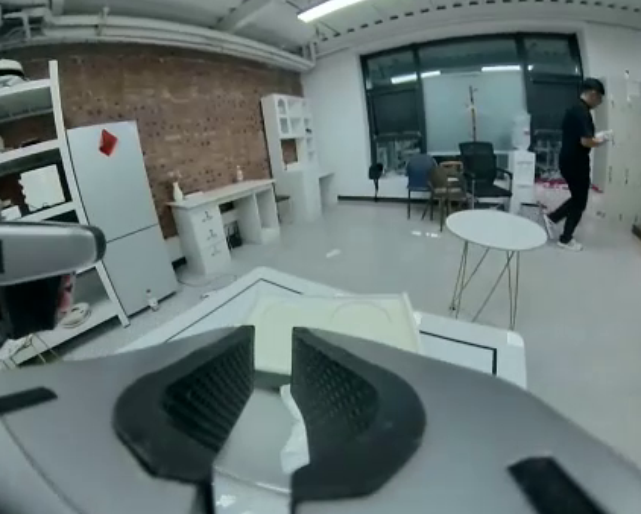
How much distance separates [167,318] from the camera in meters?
1.535

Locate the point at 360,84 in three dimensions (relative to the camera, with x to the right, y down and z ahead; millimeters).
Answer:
(787, -2840, 3238)

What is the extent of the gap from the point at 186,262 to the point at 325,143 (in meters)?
3.192

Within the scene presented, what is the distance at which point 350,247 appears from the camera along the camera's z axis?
98.94 inches

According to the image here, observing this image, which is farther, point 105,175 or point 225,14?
point 225,14

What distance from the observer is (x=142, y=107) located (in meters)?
1.552

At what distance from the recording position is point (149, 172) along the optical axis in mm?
1842

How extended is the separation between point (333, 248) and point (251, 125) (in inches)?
83.51

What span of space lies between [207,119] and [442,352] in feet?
9.948

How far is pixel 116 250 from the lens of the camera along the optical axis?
1290mm

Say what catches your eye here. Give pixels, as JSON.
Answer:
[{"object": "box", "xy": [334, 330]}]

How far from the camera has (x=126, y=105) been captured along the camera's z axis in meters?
1.419

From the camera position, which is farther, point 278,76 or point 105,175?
point 278,76

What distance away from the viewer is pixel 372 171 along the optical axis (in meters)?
3.898

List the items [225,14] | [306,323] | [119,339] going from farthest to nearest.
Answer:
[225,14] > [119,339] > [306,323]

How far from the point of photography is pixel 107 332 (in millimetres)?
1327

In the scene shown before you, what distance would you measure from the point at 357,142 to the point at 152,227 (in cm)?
350.3

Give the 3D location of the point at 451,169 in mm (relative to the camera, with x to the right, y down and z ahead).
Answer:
(1786, -1092, 2794)
